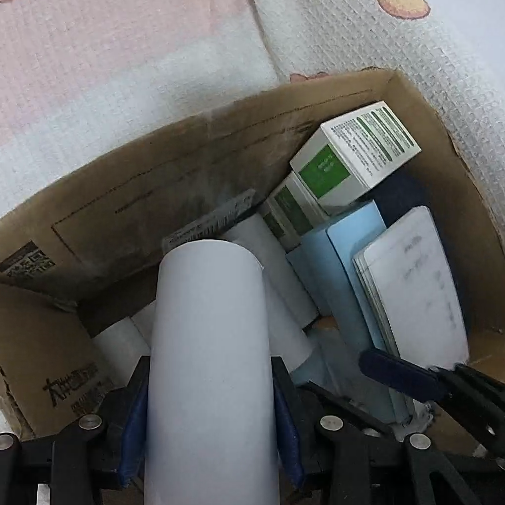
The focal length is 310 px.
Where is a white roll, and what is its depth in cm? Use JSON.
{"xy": [212, 384], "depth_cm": 9.2}
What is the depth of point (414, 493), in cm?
5.0
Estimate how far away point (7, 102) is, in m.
0.230
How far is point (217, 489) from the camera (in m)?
0.077
